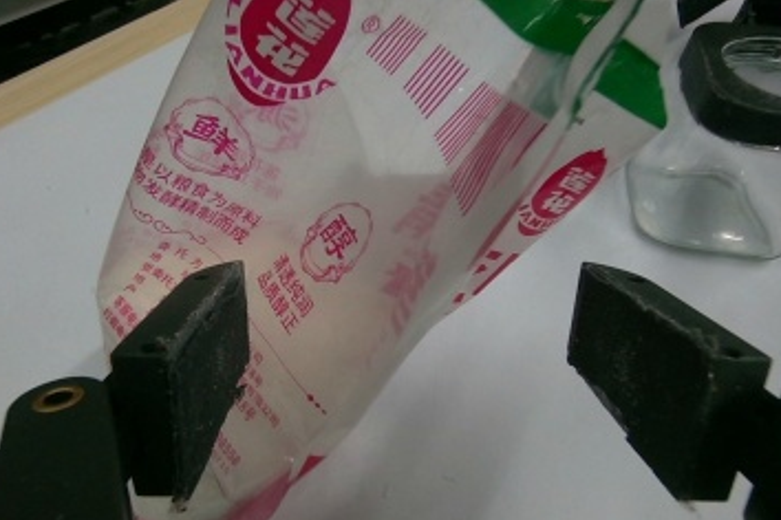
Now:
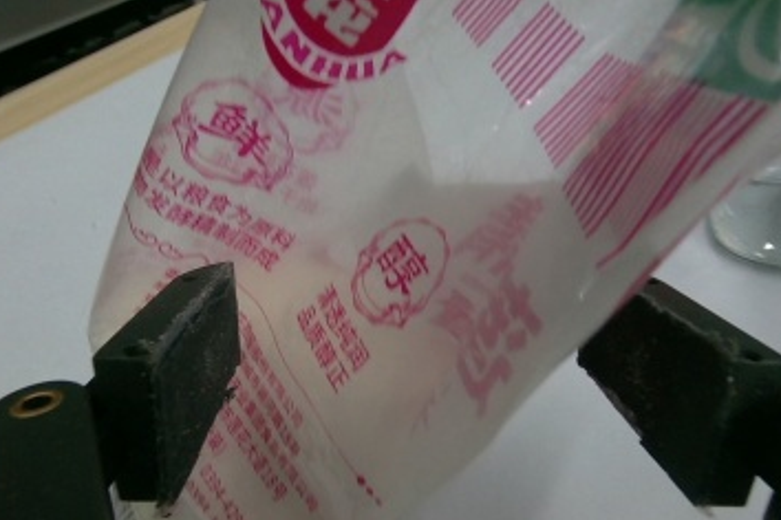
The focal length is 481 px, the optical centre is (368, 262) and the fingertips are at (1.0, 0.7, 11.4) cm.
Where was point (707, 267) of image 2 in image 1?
[629, 249]
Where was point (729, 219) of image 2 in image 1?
[650, 208]
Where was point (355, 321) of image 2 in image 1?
[302, 280]
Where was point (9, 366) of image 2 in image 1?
[18, 337]
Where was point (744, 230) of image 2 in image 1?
[662, 218]
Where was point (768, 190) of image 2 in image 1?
[685, 182]
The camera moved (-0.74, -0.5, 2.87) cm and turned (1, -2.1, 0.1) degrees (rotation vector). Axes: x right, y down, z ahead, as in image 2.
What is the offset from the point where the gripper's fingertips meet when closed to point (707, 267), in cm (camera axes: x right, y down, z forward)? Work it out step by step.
Match in image 1: (629, 249)
Lens distortion: small
With the camera's turn undone = (629, 249) rotated by (-1, 2.1, -0.1) degrees = (652, 257)
Shift in x = 652 - 707 = -55 px
Pixels from centre = 652 - 368 = 284 px
Depth = (focal length * move right - pixels from centre * move ahead) / shift = (481 * (-0.74) - 284 * 2.87) / (-55) = (-355.94 - 815.08) / (-55) = -1171.02 / (-55) = 21.3 cm
Right of the camera ~ 15.2 cm
Down from the camera ~ 0.2 cm
From the fingertips = (right, down, depth) - fingertips = (15.2, 0.2, 21.3) - (1.0, 0.7, 11.4) = (14.2, -0.5, 9.9) cm
Would closing now pinch that exact spot? no
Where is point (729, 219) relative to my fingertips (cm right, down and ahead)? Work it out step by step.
Match in image 1: (650, 208)
Lens distortion: small
With the camera's turn undone = (650, 208) rotated by (-1, 2.1, -0.1) degrees = (674, 215)
Shift in x = 674 - 729 = -55 px
Pixels from centre = 674 - 368 = 306 px
Depth = (focal length * move right - pixels from centre * move ahead) / shift = (481 * (-0.74) - 306 * 2.87) / (-55) = (-355.94 - 878.22) / (-55) = -1234.16 / (-55) = 22.4 cm
Right of the camera ~ 17.0 cm
Down from the camera ~ -2.0 cm
From the fingertips = (right, down, depth) - fingertips = (17.0, -2.0, 22.4) - (1.0, 0.7, 11.4) = (16.0, -2.7, 11.0) cm
Would closing now pinch that exact spot? no
